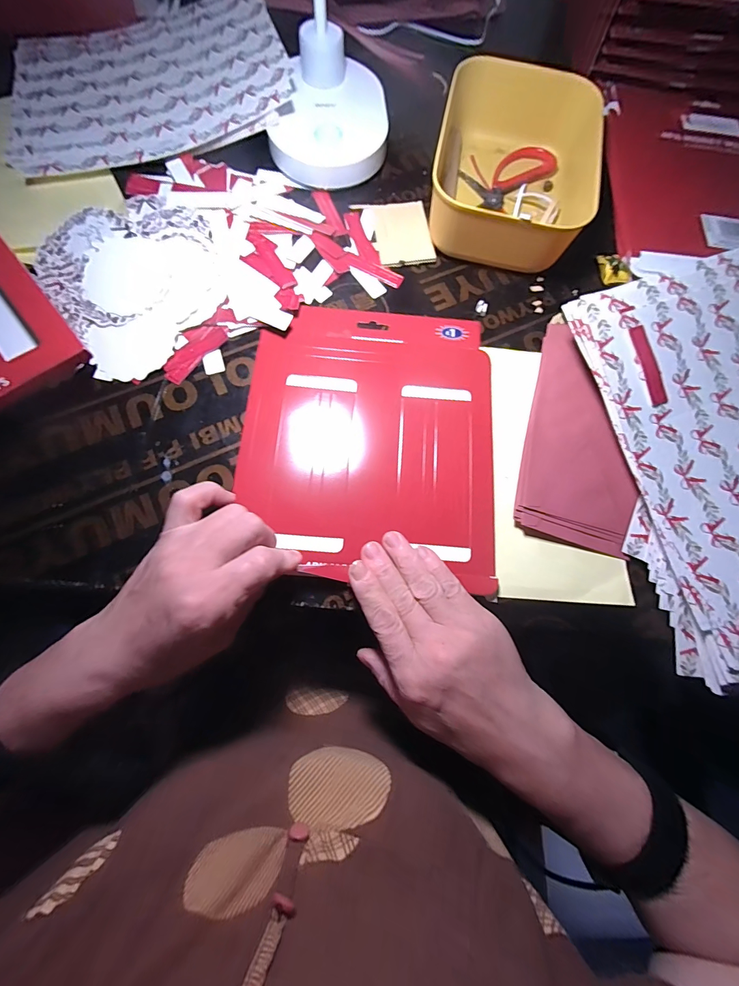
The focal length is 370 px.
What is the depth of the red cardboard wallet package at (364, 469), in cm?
30.2
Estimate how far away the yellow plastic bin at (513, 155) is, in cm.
34.5
